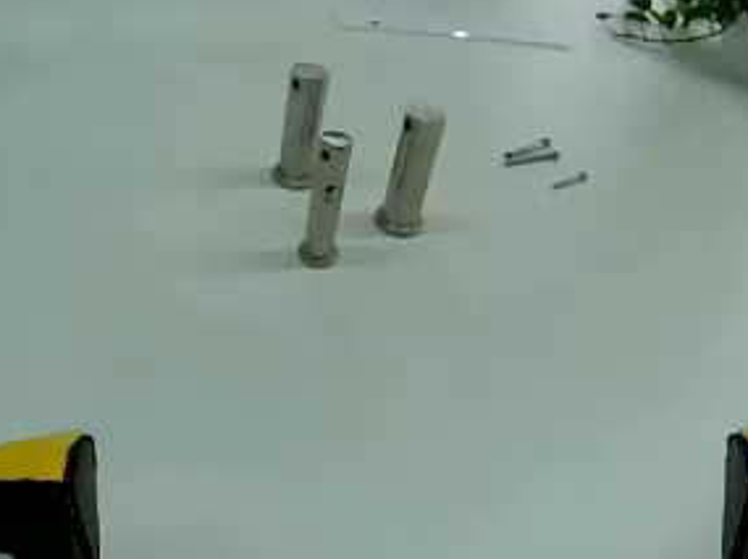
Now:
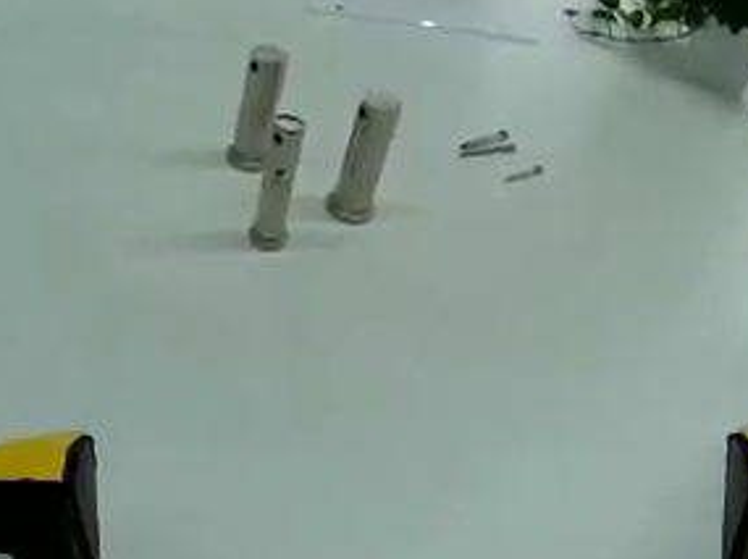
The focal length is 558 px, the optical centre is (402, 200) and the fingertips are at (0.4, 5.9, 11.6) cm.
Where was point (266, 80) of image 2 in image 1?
[308, 97]
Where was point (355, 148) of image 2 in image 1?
[402, 161]
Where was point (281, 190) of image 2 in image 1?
[331, 207]
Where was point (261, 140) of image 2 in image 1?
[306, 158]
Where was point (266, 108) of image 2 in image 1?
[310, 126]
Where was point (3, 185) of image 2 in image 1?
[46, 209]
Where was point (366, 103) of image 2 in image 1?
[410, 116]
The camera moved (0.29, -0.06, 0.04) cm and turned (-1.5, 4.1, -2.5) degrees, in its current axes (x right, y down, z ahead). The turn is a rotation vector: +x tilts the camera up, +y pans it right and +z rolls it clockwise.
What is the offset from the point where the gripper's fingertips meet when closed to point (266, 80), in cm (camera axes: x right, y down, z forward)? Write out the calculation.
In image 1: (308, 97)
Lens distortion: small
Corrected for the turn = (308, 97) rotated by (1.5, -4.1, 2.5) degrees = (271, 75)
Disparity in x = 271 - 266 = 5 px, too small to triangulate
Depth ~ 26.5 cm
Right of the camera ~ -6.7 cm
Down from the camera ~ -5.9 cm
Offset = (right, down, depth) - fingertips = (-6.7, -5.9, 26.5) - (0.4, 5.9, 11.6) = (-7.1, -11.8, 14.9) cm
Would closing now pinch that exact spot? no
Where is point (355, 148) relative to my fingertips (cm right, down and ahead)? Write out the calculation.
In image 1: (402, 161)
Lens distortion: small
Corrected for the turn = (402, 161) rotated by (1.5, -4.1, 2.5) degrees = (364, 145)
Disparity in x = 364 - 355 = 9 px, too small to triangulate
Depth ~ 26.2 cm
Right of the camera = (x - centre x) * depth / focal length = (355 - 402) * 26.2 / 558 = -2.2 cm
Down from the camera = (y - centre y) * depth / focal length = (148 - 200) * 26.2 / 558 = -2.4 cm
Offset = (right, down, depth) - fingertips = (-2.2, -2.4, 26.2) - (0.4, 5.9, 11.6) = (-2.6, -8.3, 14.6) cm
Would closing now pinch that exact spot? no
